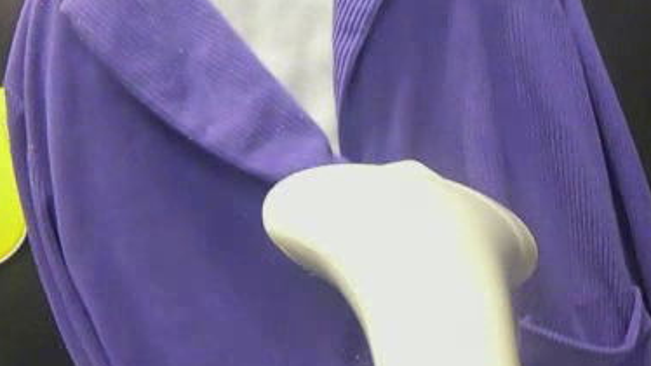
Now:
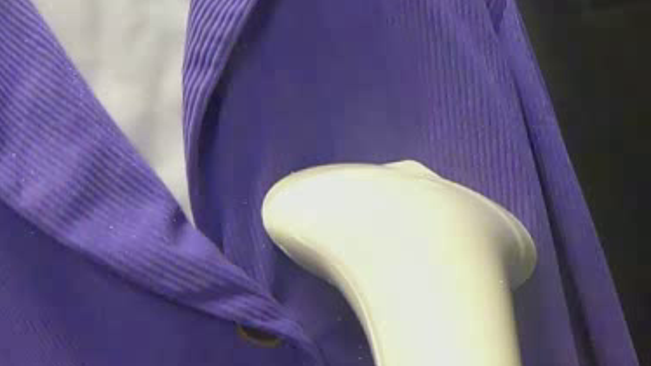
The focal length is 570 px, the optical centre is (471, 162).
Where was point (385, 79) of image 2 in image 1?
[484, 45]
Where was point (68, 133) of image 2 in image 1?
[242, 85]
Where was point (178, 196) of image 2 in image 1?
[328, 134]
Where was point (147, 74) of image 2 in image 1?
[297, 40]
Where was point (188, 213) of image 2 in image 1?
[335, 148]
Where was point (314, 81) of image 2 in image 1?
[433, 46]
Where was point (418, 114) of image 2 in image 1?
[509, 71]
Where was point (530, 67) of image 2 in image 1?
[588, 37]
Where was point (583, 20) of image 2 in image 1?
out of view
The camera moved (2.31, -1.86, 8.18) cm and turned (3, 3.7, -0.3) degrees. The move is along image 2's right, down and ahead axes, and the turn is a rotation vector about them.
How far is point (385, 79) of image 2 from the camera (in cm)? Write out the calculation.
Same point in image 1: (484, 45)
Lens distortion: too large to triangulate
Estimated depth ≈ 23.0 cm
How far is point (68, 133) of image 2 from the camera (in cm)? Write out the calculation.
Same point in image 1: (242, 85)
Lens distortion: too large to triangulate
Estimated depth ≈ 17.9 cm
